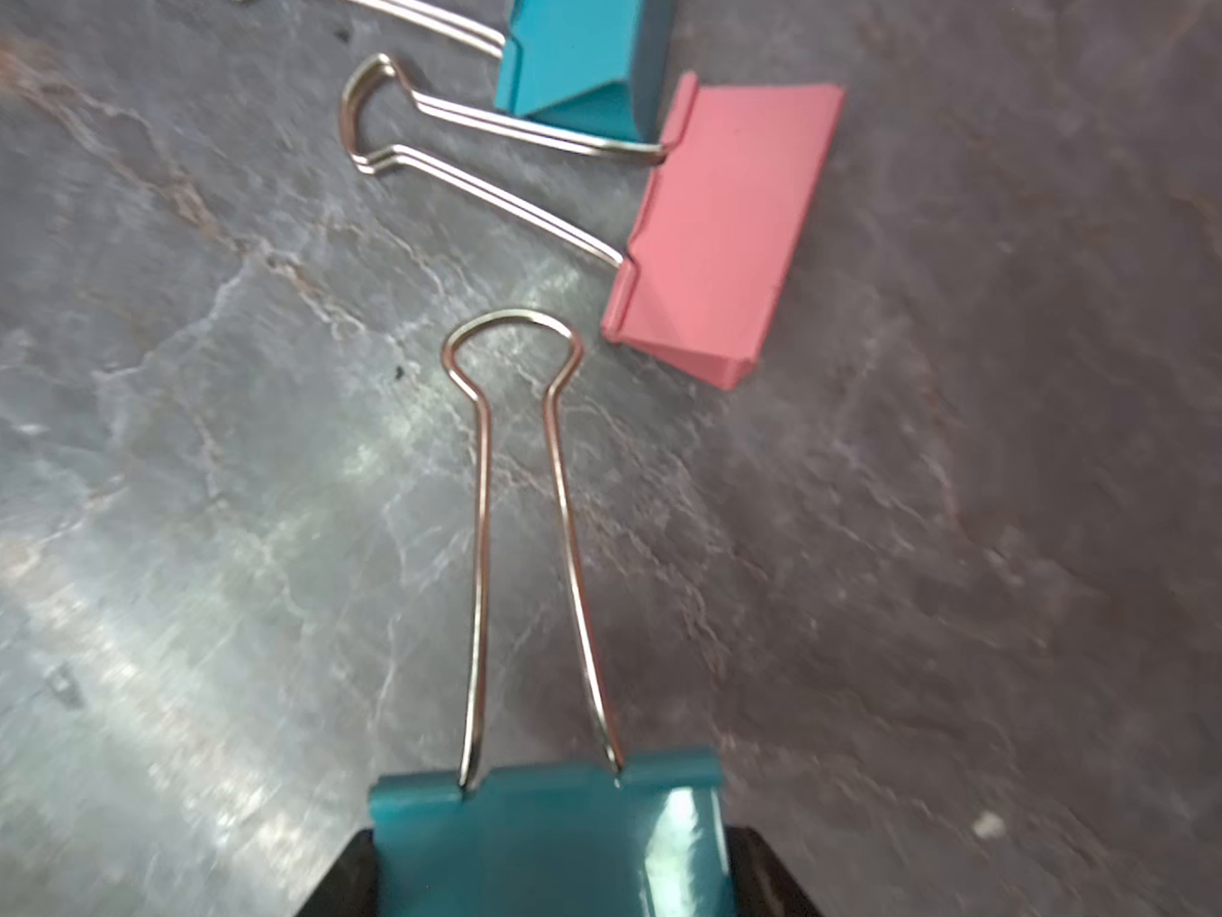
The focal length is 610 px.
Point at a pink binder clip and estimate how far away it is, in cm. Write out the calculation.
Location: (740, 151)
Opposite edges: (344, 91), (796, 243)
Size in the image = sqrt((796 - 344)^2 + (243 - 91)^2) = 477 px
True size ≈ 9.9 cm
Depth = focal length * true size / size in the image = 610 * 9.9 / 477 = 12.7 cm
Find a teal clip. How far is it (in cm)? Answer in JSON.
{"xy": [555, 879], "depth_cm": 8.2}
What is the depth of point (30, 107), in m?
0.126
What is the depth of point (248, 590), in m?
0.135
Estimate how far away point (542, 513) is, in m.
0.137
